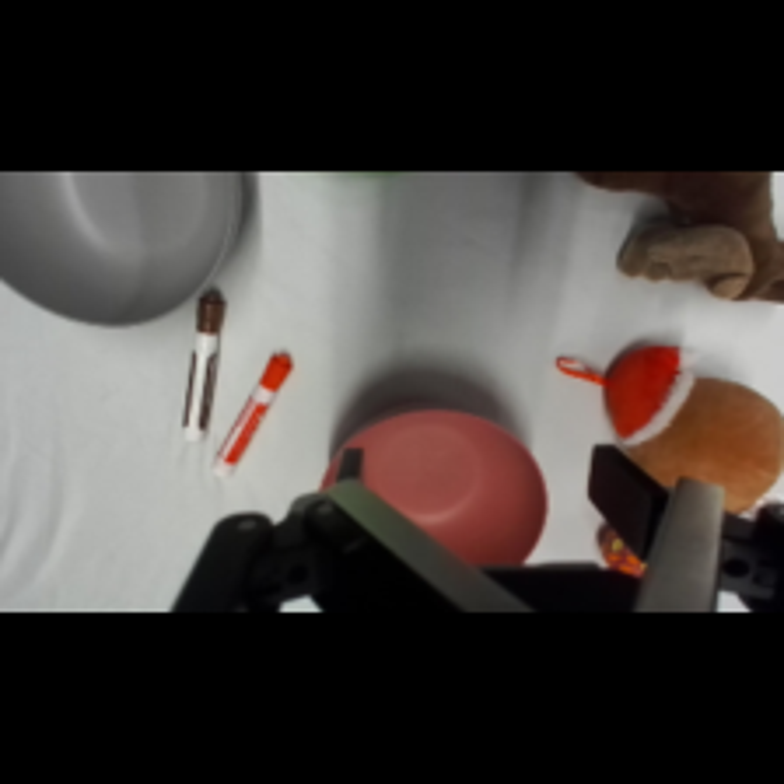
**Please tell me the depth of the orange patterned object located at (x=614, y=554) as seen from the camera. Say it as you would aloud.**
Thirty-seven centimetres

